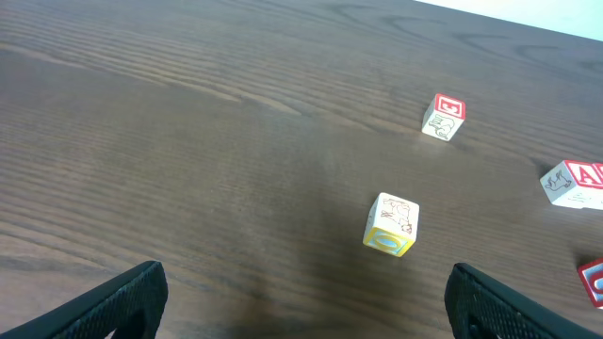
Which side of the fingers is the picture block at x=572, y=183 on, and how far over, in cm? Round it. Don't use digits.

twenty-three centimetres to the right

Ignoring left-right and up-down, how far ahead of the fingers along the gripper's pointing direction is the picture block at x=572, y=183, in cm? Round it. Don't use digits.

sixteen centimetres

